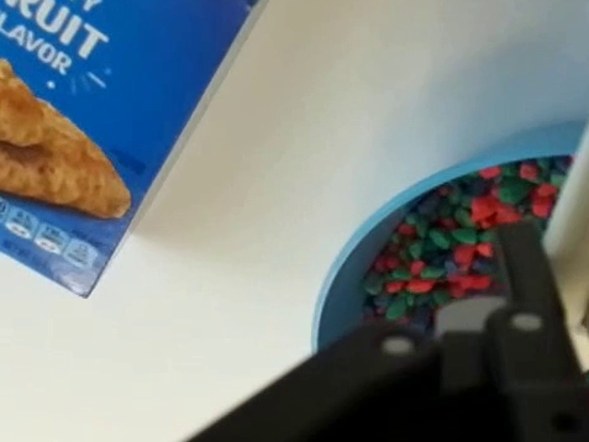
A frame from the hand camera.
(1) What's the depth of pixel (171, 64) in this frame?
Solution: Maybe 27.8 cm.
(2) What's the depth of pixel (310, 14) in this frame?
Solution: Maybe 30.1 cm.
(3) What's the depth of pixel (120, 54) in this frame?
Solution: Maybe 28.0 cm.
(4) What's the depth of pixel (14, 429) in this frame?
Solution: Maybe 47.6 cm.
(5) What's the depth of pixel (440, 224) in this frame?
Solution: Maybe 29.2 cm.
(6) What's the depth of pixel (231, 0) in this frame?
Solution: Maybe 26.0 cm.
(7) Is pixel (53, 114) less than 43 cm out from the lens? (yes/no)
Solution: yes
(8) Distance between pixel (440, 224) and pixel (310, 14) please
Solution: About 8.2 cm.
